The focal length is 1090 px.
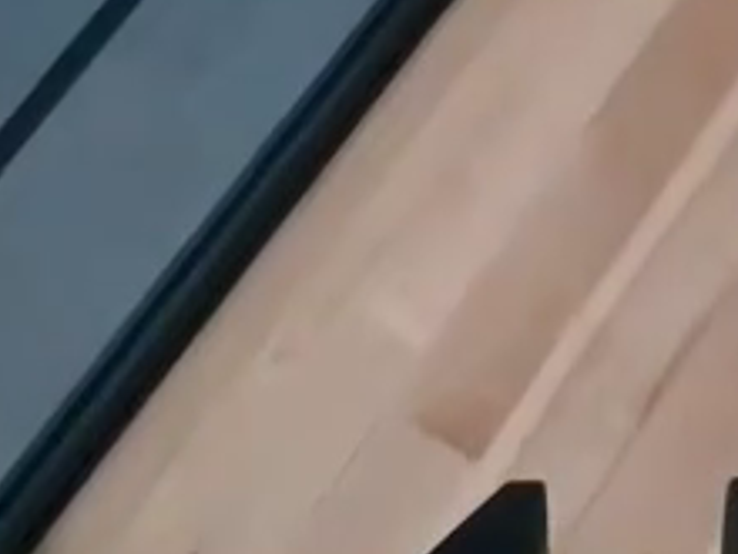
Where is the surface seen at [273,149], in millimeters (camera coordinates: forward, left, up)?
(499, 40, 56)

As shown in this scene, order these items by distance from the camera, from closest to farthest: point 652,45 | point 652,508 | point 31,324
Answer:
point 652,508 < point 652,45 < point 31,324

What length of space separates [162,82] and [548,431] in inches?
60.91

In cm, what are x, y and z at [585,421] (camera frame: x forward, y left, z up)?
(40.2, -8.2, -5.5)

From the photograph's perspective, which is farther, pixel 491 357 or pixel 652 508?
pixel 491 357

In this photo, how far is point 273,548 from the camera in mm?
427

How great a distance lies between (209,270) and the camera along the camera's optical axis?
483mm

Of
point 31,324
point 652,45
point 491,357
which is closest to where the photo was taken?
point 491,357

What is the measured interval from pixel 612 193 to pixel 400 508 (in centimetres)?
15.5

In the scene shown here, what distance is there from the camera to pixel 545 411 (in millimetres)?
410

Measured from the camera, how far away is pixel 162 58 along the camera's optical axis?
74.06 inches

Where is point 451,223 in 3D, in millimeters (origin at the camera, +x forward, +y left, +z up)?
(467, -36, 22)

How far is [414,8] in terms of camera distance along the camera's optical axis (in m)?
0.514

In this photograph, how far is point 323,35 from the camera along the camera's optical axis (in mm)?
1756

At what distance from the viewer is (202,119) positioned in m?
1.778

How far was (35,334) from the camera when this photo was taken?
5.593 ft

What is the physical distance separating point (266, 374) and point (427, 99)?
0.476ft

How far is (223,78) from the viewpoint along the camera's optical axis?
1.805 meters

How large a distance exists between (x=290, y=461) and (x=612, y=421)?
0.431 feet

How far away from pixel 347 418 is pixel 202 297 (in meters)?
0.090

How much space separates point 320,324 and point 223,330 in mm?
46

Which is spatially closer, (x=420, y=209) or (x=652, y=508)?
(x=652, y=508)
